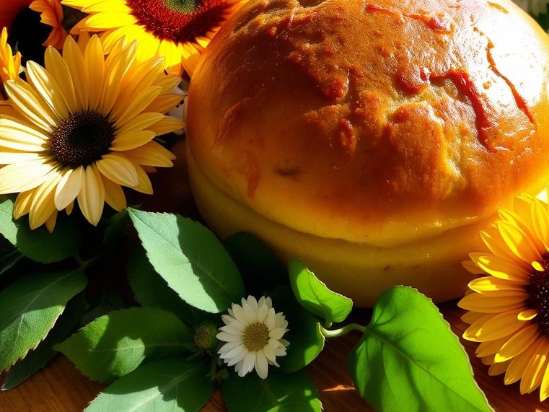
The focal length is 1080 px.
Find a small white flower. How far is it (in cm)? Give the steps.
Pixel: (252, 335)
Endpoints: (245, 375), (262, 296)
Apparent size = sqrt((262 - 245)**2 + (375 - 296)**2) = 81 px
Physical size ~ 3.6 cm
Distance from the camera = focal length * physical size / apparent size = 1080 * 3.6 / 81 = 48.0 cm
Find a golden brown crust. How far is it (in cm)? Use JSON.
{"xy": [381, 102], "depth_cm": 48.0}
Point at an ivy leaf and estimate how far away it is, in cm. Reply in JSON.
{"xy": [417, 364], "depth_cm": 45.6}
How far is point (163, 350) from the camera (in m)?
0.484
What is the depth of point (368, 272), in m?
0.495
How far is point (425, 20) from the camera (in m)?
0.501
